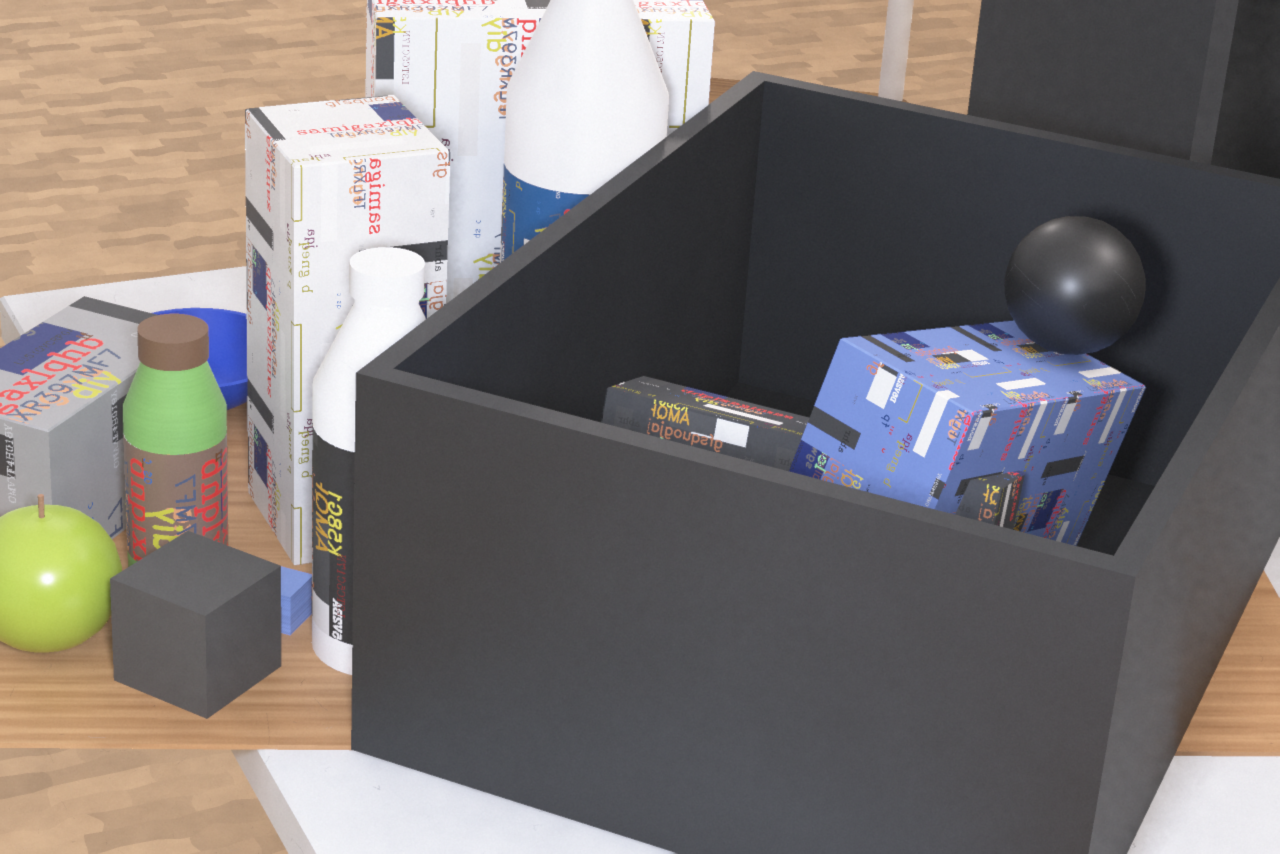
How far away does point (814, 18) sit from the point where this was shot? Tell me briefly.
Point (814, 18) sits about 467.4 cm away.
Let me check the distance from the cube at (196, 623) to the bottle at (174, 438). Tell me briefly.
Just about 9.9 cm.
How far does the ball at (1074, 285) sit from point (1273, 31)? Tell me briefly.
I get 49.1 cm.
